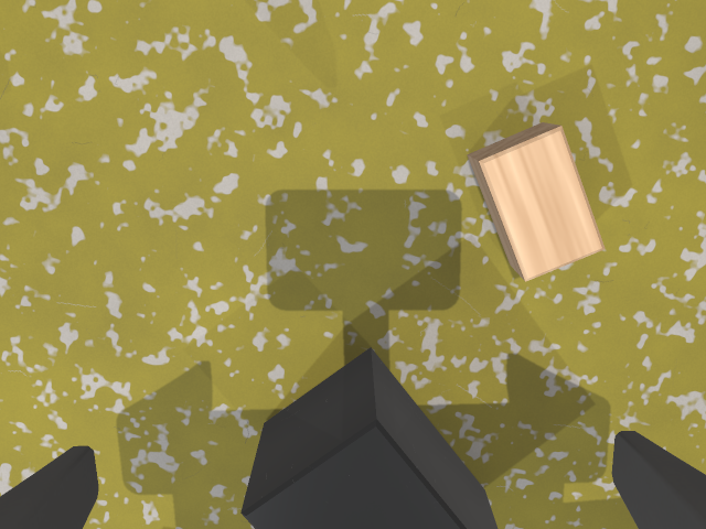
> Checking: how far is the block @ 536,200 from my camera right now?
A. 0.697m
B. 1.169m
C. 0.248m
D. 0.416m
C.
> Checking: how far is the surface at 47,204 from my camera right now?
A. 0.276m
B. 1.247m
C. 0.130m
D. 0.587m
A.
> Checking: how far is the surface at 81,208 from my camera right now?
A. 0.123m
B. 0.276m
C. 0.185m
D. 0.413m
B.
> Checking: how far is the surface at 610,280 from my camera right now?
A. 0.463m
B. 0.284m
B.
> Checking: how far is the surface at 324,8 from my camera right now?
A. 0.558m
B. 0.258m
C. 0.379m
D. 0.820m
B.
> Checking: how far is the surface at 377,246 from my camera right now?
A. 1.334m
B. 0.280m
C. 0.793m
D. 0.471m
B.
